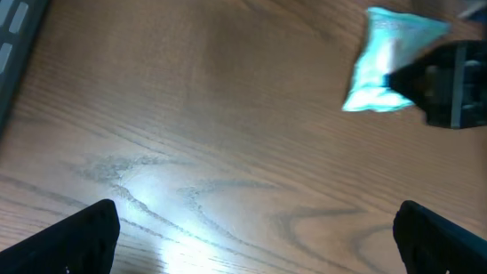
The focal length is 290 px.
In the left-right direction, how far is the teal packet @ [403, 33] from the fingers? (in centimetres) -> 18.3 to the right
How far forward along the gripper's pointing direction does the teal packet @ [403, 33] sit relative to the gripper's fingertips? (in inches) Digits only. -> 11.6
